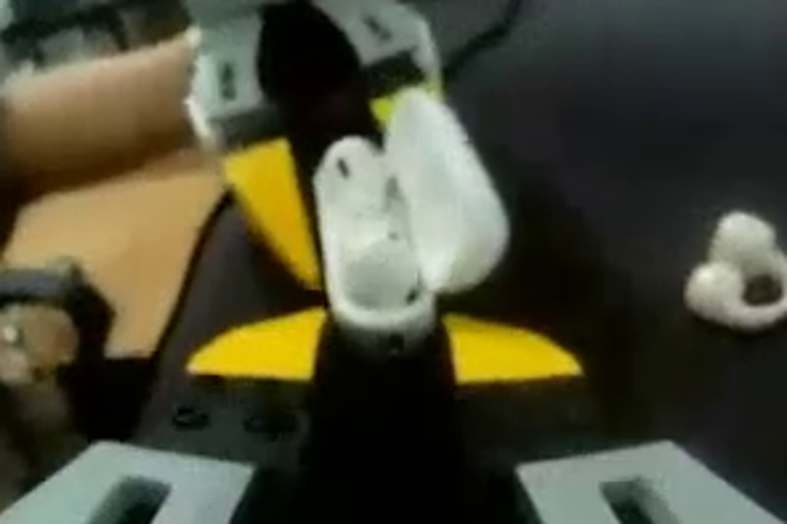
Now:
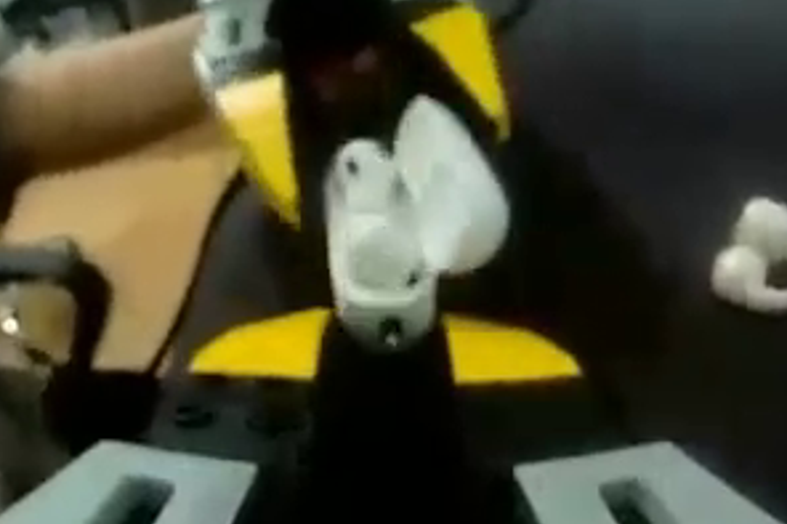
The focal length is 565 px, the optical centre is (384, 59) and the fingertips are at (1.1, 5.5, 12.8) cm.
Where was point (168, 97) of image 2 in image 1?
[163, 115]
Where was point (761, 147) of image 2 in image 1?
[741, 158]
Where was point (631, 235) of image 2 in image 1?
[608, 252]
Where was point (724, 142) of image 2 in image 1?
[704, 154]
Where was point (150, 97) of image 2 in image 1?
[145, 114]
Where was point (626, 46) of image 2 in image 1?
[609, 57]
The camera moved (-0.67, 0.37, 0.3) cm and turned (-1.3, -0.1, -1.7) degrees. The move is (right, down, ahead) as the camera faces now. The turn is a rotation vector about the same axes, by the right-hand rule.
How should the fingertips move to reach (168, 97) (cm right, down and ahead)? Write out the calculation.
Match in image 1: (163, 115)
Lens distortion: small
With the camera's turn undone = (163, 115) rotated by (1.3, 0.1, 1.7) degrees = (163, 96)
Parallax in x = 163 - 168 = -5 px, too small to triangulate
Estimated depth ≈ 31.0 cm
Right of the camera ≈ -12.5 cm
Down from the camera ≈ 2.2 cm
From the fingertips = (right, down, depth) - fingertips = (-12.5, 2.2, 31.0) - (1.1, 5.5, 12.8) = (-13.6, -3.3, 18.2) cm
If I closed now, would that point be between the fingertips? no
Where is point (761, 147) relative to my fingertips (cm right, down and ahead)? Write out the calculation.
Match in image 1: (741, 158)
Lens distortion: too large to triangulate
Estimated depth ≈ 15.9 cm
Right of the camera ≈ 12.8 cm
Down from the camera ≈ 3.0 cm
From the fingertips = (right, down, depth) - fingertips = (12.8, 3.0, 15.9) - (1.1, 5.5, 12.8) = (11.7, -2.5, 3.1) cm
If I closed now, would that point be between the fingertips? no
